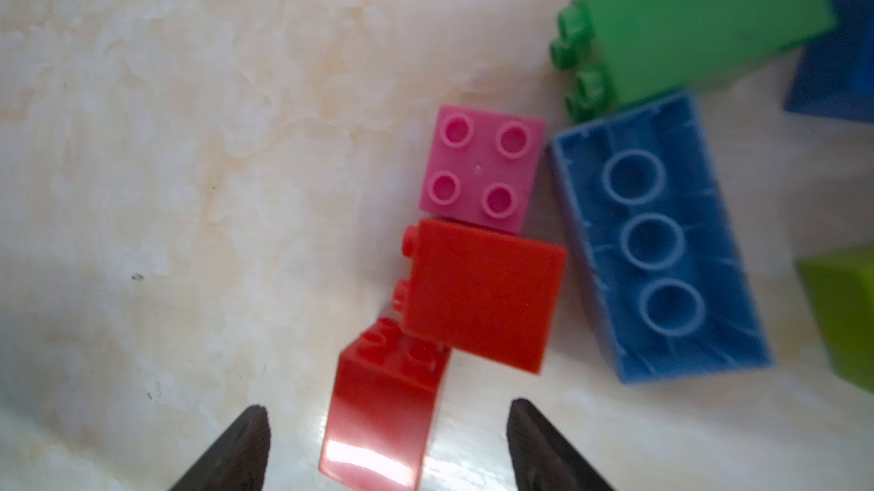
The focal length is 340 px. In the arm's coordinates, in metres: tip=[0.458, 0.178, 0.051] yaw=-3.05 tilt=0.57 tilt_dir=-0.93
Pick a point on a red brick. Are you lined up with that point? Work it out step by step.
Red brick: at (382, 426)
Spot straight below the gripper: (396, 412)
Error right in the image ~ -0.004 m
Error up in the image ~ -0.005 m
Image right, in the arm's axes = (cos(yaw), sin(yaw)) = (cos(-3.05), sin(-3.05)) = (-0.996, -0.091)
Image up, in the arm's axes = (-sin(yaw), cos(yaw)) = (0.091, -0.996)
Move = error right * image right + error up * image up = -0.004 * (-0.996, -0.091) + (-0.005) * (0.091, -0.996) = (0.004, 0.005) m
New position = tip + move = (0.458, 0.178) + (0.004, 0.005) = (0.462, 0.183) m
Length of the move = sqrt(0.004**2 + 0.005**2) = 0.006 m
Lined up (within 0.02 m)? 0.006 < 0.02, so yes
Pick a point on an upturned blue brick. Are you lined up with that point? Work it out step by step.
Upturned blue brick: at (659, 237)
Spot straight below the gripper: (396, 412)
Error right in the image ~ 0.068 m
Error up in the image ~ 0.049 m
Image right, in the arm's axes = (cos(yaw), sin(yaw)) = (cos(-3.05), sin(-3.05)) = (-0.996, -0.091)
Image up, in the arm's axes = (-sin(yaw), cos(yaw)) = (0.091, -0.996)
Move = error right * image right + error up * image up = 0.068 * (-0.996, -0.091) + 0.049 * (0.091, -0.996) = (-0.063, -0.055) m
New position = tip + move = (0.458, 0.178) + (-0.063, -0.055) = (0.395, 0.123) m
Length of the move = sqrt((-0.063)**2 + (-0.055)**2) = 0.084 m
Lined up (within 0.02 m)? 0.084 >= 0.02, so no
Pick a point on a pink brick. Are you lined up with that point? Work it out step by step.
Pink brick: at (484, 168)
Spot straight below the gripper: (396, 412)
Error right in the image ~ 0.024 m
Error up in the image ~ 0.068 m
Image right, in the arm's axes = (cos(yaw), sin(yaw)) = (cos(-3.05), sin(-3.05)) = (-0.996, -0.091)
Image up, in the arm's axes = (-sin(yaw), cos(yaw)) = (0.091, -0.996)
Move = error right * image right + error up * image up = 0.024 * (-0.996, -0.091) + 0.068 * (0.091, -0.996) = (-0.018, -0.070) m
New position = tip + move = (0.458, 0.178) + (-0.018, -0.070) = (0.440, 0.108) m
Length of the move = sqrt((-0.018)**2 + (-0.070)**2) = 0.072 m
Lined up (within 0.02 m)? 0.072 >= 0.02, so no
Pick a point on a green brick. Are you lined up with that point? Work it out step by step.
Green brick: at (691, 19)
Spot straight below the gripper: (396, 412)
Error right in the image ~ 0.069 m
Error up in the image ~ 0.094 m
Image right, in the arm's axes = (cos(yaw), sin(yaw)) = (cos(-3.05), sin(-3.05)) = (-0.996, -0.091)
Image up, in the arm's axes = (-sin(yaw), cos(yaw)) = (0.091, -0.996)
Move = error right * image right + error up * image up = 0.069 * (-0.996, -0.091) + 0.094 * (0.091, -0.996) = (-0.060, -0.100) m
New position = tip + move = (0.458, 0.178) + (-0.060, -0.100) = (0.398, 0.078) m
Length of the move = sqrt((-0.060)**2 + (-0.100)**2) = 0.117 m
Lined up (within 0.02 m)? 0.117 >= 0.02, so no
